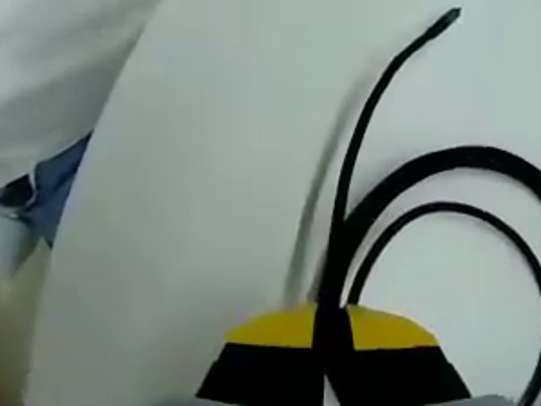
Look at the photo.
Operator: Can you tell how far point <163, 261> is from the camera?
Robot: 15.0 centimeters
Operator: Estimate, in the real 3D scene, the distance from point <411, 298> to point <364, 29>.
Robot: 13.1 centimeters
Operator: please estimate depth for point <203, 341>
Robot: 14.5 centimeters
Operator: Estimate the camera's range to point <198, 87>.
Robot: 16.4 centimeters
Operator: dist point <163, 261> to point <514, 316>?
Robot: 15.9 centimeters
Operator: Which object, point <514, 316> or point <364, 29>, has more distance to the camera?
Robot: Point <364, 29>
Operator: Tell me the distance from the viewpoint to point <411, 298>.
Robot: 15.1 centimeters
Operator: Where along the depth axis is point <444, 164>, counting from the camera?
Robot: 15.8 centimeters
